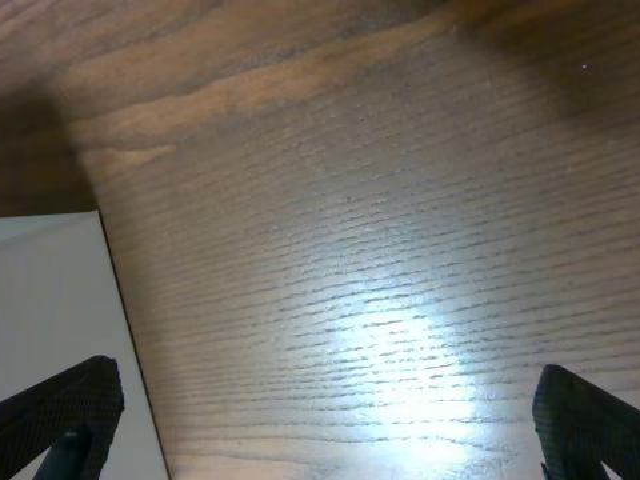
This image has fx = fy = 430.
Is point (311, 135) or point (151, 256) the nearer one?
point (311, 135)
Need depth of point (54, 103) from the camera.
21.1 cm
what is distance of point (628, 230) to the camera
15.7 cm
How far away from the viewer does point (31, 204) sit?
23.4 cm
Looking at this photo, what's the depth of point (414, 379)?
20.0 cm
